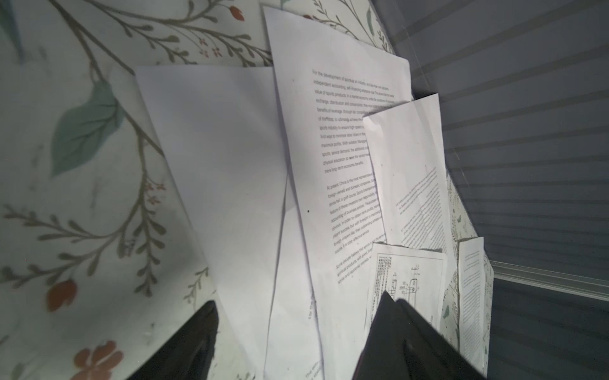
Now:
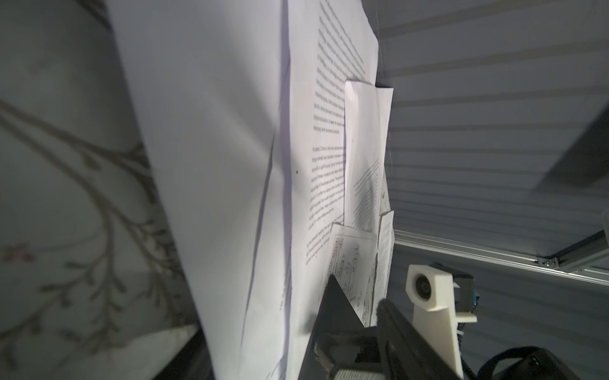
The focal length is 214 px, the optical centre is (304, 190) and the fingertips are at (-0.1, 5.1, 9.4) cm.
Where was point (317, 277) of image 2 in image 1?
[357, 294]
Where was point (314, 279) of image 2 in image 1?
[353, 296]
